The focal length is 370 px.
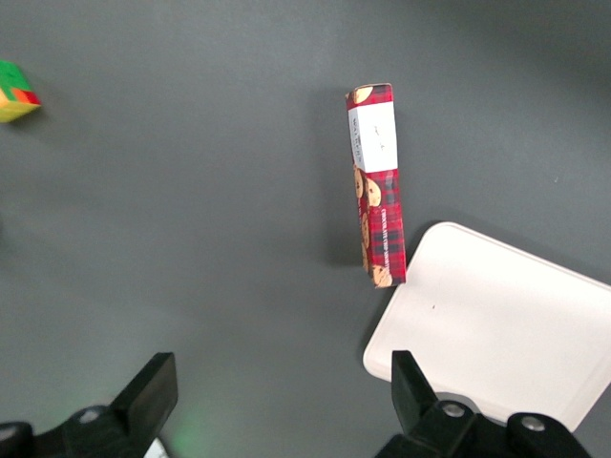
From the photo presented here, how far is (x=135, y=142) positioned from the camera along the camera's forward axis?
0.501 meters

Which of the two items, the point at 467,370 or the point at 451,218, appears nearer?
the point at 451,218

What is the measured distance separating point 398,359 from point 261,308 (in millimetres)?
446

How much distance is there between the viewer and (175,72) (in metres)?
0.476

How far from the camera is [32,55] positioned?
0.473 m

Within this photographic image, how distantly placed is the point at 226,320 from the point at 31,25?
1.525 ft

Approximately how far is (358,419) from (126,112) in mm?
592

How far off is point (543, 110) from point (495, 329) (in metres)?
0.323

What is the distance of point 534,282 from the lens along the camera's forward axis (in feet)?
1.793

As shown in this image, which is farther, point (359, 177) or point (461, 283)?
point (461, 283)

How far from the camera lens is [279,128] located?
49.3 cm

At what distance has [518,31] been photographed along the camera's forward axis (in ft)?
1.497

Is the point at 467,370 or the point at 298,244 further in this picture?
the point at 467,370

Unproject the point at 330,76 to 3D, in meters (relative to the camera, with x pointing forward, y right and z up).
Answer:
(0.475, 0.029, 0.202)

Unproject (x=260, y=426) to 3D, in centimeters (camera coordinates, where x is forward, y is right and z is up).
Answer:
(63.0, -8.2, -32.8)

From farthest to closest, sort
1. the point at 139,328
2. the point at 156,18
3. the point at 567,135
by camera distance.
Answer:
the point at 139,328
the point at 567,135
the point at 156,18

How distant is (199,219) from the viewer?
530mm

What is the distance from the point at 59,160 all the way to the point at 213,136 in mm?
219

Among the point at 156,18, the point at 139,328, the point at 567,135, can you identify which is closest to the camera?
the point at 156,18

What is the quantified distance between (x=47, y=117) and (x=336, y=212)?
411 mm

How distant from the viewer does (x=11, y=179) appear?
0.518m

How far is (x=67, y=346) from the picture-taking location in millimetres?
592

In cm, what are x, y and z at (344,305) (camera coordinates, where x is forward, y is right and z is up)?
(56.4, 5.5, -10.9)
